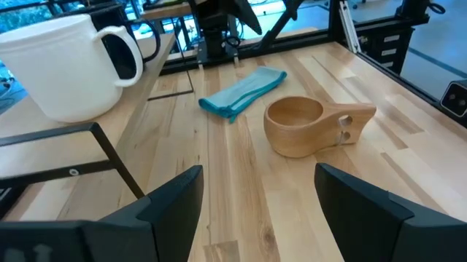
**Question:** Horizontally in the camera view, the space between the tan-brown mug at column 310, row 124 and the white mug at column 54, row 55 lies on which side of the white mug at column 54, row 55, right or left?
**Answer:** Right.

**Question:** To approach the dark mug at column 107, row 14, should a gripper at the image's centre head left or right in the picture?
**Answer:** Left.

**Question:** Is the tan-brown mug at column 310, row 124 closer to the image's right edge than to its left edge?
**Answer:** Yes.

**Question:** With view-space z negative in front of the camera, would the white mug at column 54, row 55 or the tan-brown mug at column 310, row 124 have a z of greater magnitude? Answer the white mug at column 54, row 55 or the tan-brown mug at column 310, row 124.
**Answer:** The tan-brown mug.

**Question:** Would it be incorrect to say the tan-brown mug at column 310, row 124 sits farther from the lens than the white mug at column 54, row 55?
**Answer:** No.

